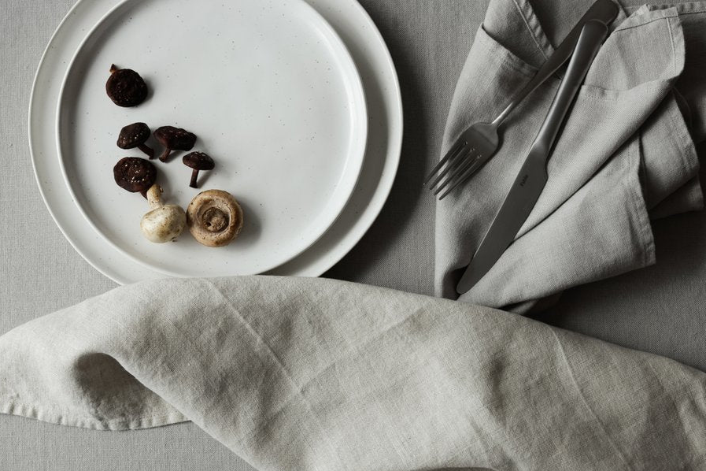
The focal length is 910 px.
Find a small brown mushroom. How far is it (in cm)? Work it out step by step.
Location: (214, 217)
Edge pixels: (195, 197), (232, 240)
Span in the image = √((232 - 195)² + (240 - 197)²) = 57 px
True span ≈ 4.3 cm
Distance from the camera = focal length × true span / span in the image = 910 × 4.3 / 57 = 68.6 cm
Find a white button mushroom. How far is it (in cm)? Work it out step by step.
Location: (161, 218)
Edge pixels: (153, 183), (168, 241)
Span in the image = √((168 - 153)² + (241 - 183)²) = 60 px
True span ≈ 4.4 cm
Distance from the camera = focal length × true span / span in the image = 910 × 4.4 / 60 = 66.7 cm
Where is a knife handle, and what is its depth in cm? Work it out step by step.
Location: (571, 83)
Edge pixels: (540, 150), (598, 21)
Span in the image = √((598 - 540)² + (150 - 21)²) = 141 px
True span ≈ 10.3 cm
Distance from the camera = focal length × true span / span in the image = 910 × 10.3 / 141 = 66.5 cm
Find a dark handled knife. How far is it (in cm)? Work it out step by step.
Location: (534, 163)
Edge pixels: (462, 294), (602, 23)
Span in the image = √((602 - 462)² + (294 - 23)²) = 305 px
True span ≈ 22.5 cm
Distance from the camera = focal length × true span / span in the image = 910 × 22.5 / 305 = 67.1 cm
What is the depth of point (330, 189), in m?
0.700
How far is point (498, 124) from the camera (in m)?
0.671
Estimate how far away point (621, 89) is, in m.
0.658
